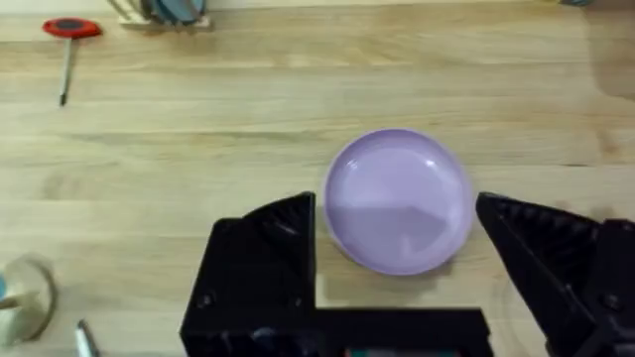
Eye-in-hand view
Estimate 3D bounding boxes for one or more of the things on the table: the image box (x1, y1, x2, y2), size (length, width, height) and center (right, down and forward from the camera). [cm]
1. purple plate: [324, 129, 473, 275]; [17.1, 17.0, 1.8]; [9.6, 2.7, 44.1] cm

